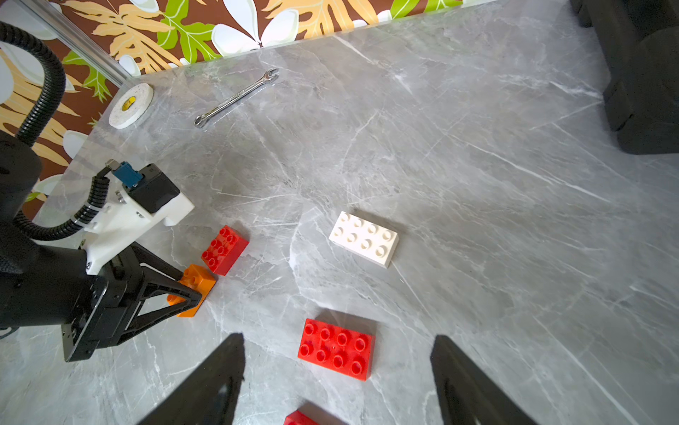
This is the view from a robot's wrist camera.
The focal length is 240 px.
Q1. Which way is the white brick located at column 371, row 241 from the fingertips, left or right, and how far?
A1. 31mm to the right

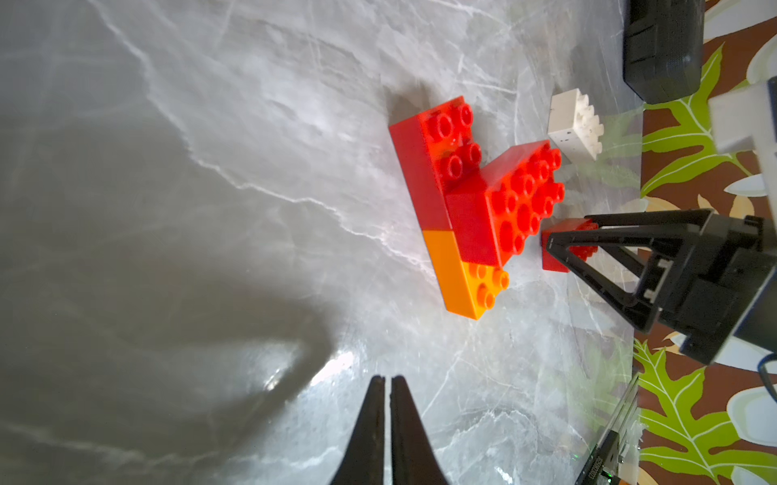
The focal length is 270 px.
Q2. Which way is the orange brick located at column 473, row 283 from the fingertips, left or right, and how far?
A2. 43mm to the right

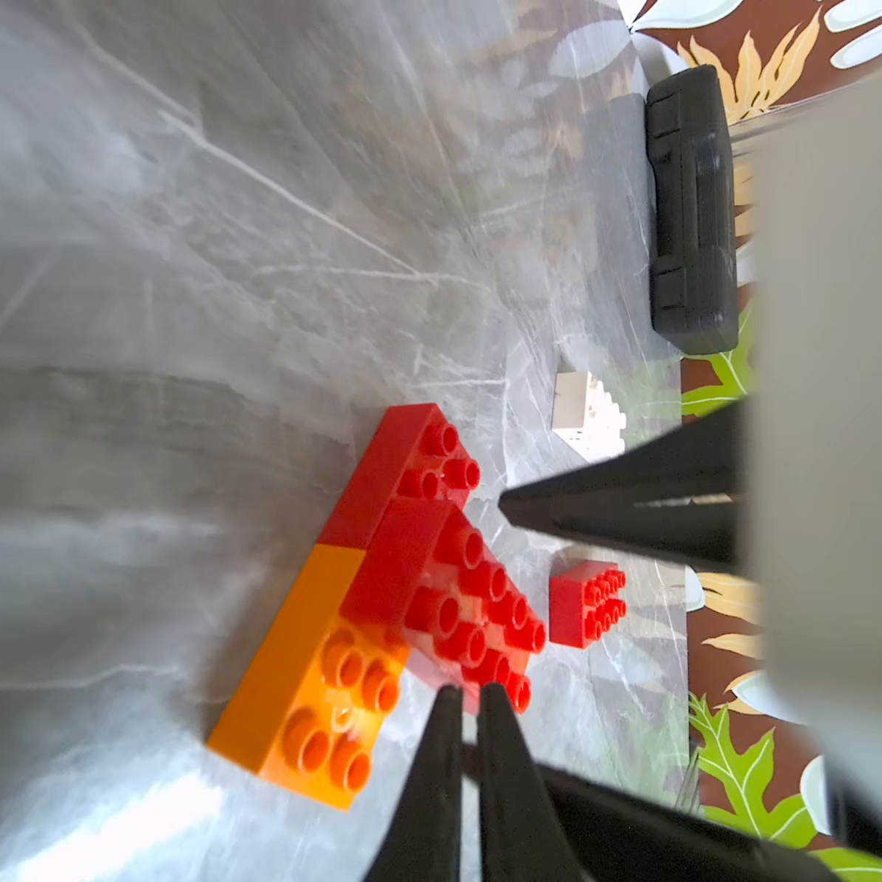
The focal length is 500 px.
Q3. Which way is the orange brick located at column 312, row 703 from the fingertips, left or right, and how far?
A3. 34mm to the left

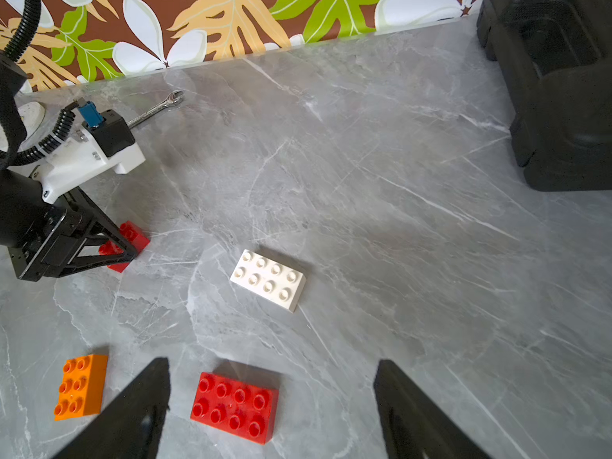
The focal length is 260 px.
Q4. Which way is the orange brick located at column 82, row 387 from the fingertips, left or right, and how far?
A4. 179mm to the left

